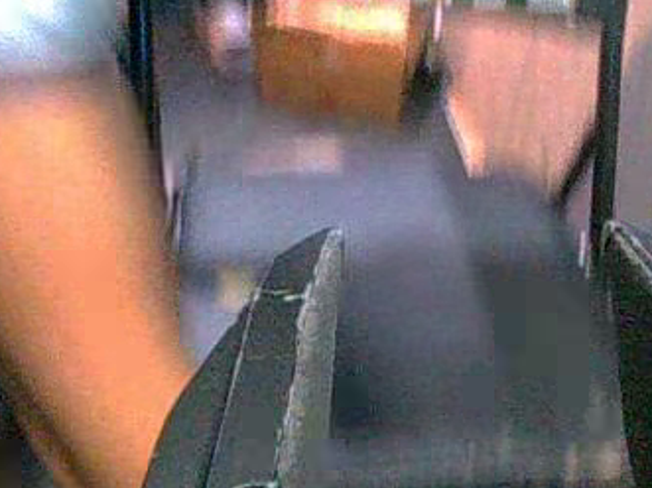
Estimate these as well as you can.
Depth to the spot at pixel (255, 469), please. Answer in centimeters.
From where the picture was taken, the spot at pixel (255, 469) is about 7.4 cm away.
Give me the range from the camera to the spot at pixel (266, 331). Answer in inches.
The spot at pixel (266, 331) has a depth from the camera of 3.5 in.
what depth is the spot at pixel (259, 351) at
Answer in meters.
The distance from the camera to the spot at pixel (259, 351) is 0.086 m.
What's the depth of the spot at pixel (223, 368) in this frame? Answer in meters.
The distance from the camera to the spot at pixel (223, 368) is 0.085 m.
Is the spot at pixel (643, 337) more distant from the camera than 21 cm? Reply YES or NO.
NO.
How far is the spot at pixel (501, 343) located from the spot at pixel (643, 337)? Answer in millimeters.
A straight line from the spot at pixel (501, 343) to the spot at pixel (643, 337) would be 539 mm long.
